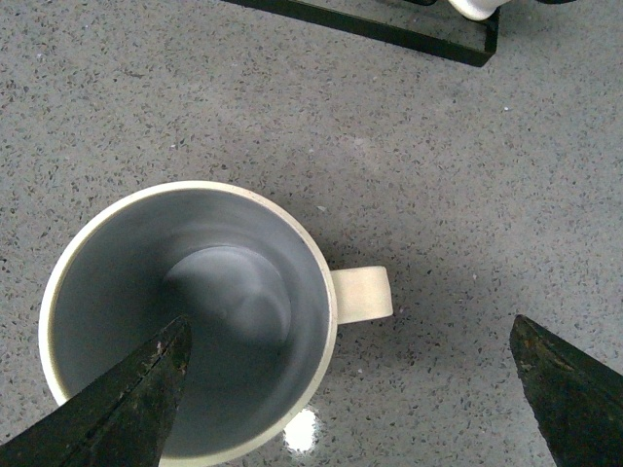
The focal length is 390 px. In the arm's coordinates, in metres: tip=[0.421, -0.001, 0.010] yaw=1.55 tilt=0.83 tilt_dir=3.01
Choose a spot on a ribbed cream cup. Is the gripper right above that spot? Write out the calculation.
Ribbed cream cup: pixel (195, 282)
Where the gripper would land: (331, 329)
Error right in the image ≈ -0.056 m
Error up in the image ≈ 0.028 m
Image right, in the arm's axes = (cos(yaw), sin(yaw)) = (cos(1.55), sin(1.55)) = (0.021, 1.000)
Image up, in the arm's axes = (-sin(yaw), cos(yaw)) = (-1.000, 0.021)
Move = error right × image right + error up × image up = -0.056 × (0.021, 1.000) + 0.028 × (-1.000, 0.021) = (-0.029, -0.055) m
Target = tip + move = (0.421, -0.001) + (-0.029, -0.055) = (0.392, -0.056) m
Distance to move = √((-0.029)² + (-0.055)²) = 0.062 m
Lined up (within 0.02 m)? 0.062 ≥ 0.02, so no
